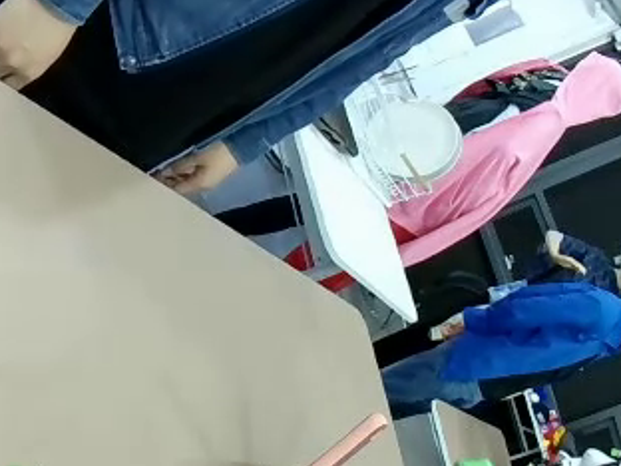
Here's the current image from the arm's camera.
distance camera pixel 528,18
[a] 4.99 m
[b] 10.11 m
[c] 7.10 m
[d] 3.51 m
a
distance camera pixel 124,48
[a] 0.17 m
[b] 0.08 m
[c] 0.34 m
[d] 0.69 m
d
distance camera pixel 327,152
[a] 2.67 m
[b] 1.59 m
b
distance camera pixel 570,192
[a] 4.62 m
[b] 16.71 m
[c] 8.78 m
a
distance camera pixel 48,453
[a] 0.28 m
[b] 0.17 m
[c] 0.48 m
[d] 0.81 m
c
